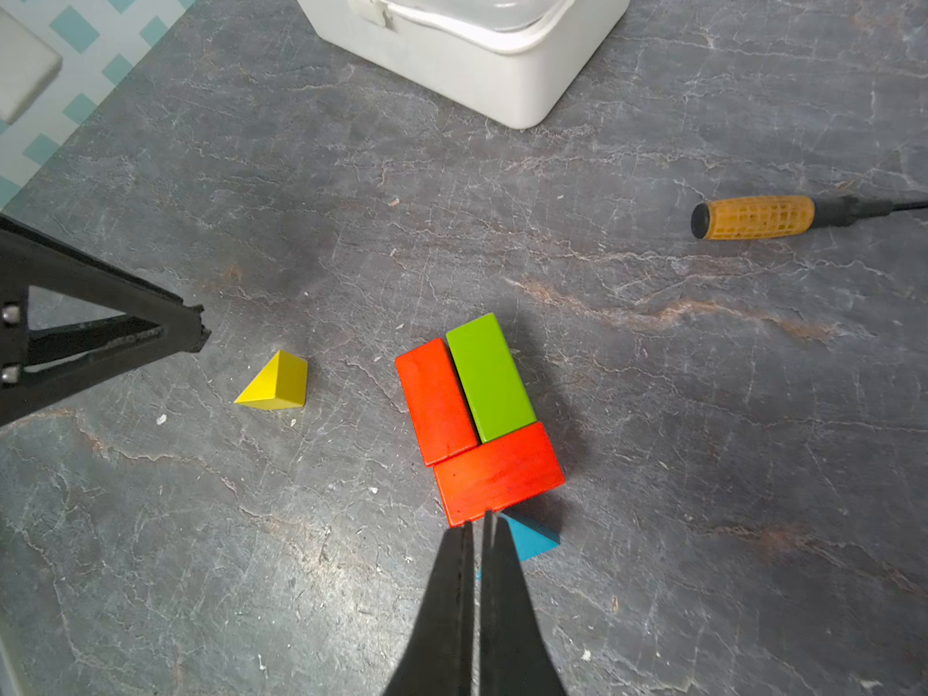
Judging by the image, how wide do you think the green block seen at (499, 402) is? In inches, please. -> My estimate is 1.2 inches.
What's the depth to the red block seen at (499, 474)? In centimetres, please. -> Around 19.1 centimetres.
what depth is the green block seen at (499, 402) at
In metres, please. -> Looks like 0.202 metres.
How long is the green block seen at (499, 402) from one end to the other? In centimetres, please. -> Looks like 5.9 centimetres.
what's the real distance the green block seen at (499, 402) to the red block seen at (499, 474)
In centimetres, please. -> Just about 3.3 centimetres.
